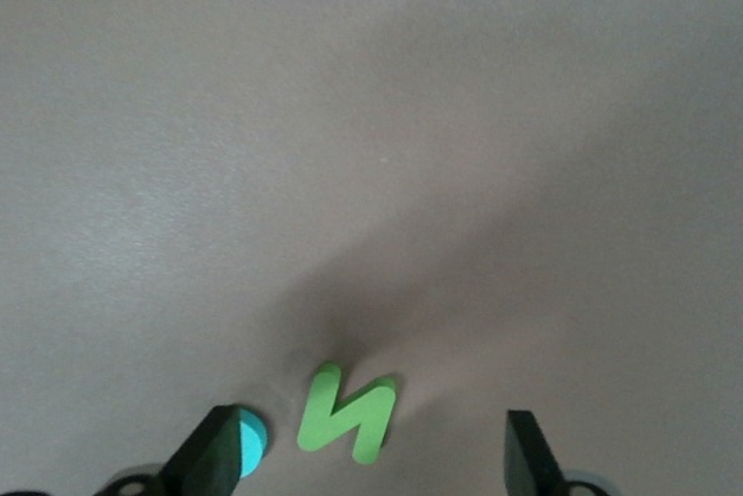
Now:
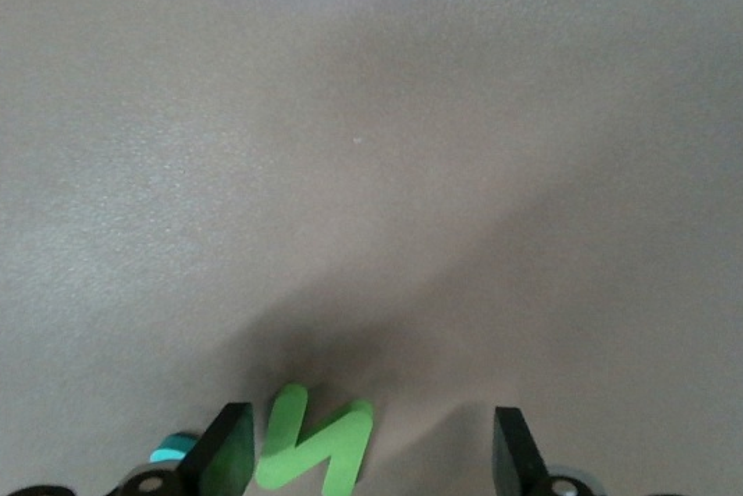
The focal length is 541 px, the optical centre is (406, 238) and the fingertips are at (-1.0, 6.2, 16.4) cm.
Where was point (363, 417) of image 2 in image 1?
[387, 391]
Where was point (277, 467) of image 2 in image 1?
[315, 433]
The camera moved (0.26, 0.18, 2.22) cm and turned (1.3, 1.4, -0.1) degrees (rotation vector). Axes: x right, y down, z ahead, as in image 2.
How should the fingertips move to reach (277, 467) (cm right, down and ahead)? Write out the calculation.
In image 1: (315, 433)
Lens distortion: small
With the camera's turn undone = (315, 433) rotated by (-1.3, -1.4, 0.1) degrees = (300, 448)
Shift in x = 300 - 277 = 23 px
Pixels from centre = 300 - 406 = -106 px
Depth = (focal length * move right - pixels from centre * move ahead) / shift = (541 * 0.26 - (-106) * 2.22) / 23 = (140.66 - (-235.32)) / 23 = 375.98 / 23 = 16.3 cm
Right of the camera = (x - centre x) * depth / focal length = (277 - 406) * 16.3 / 541 = -3.9 cm
Down from the camera = (y - centre y) * depth / focal length = (467 - 238) * 16.3 / 541 = 6.9 cm
Offset = (right, down, depth) - fingertips = (-3.9, 6.9, 16.3) - (-1.0, 6.2, 16.4) = (-2.9, 0.7, -0.1) cm
Would closing now pinch that exact spot? maybe
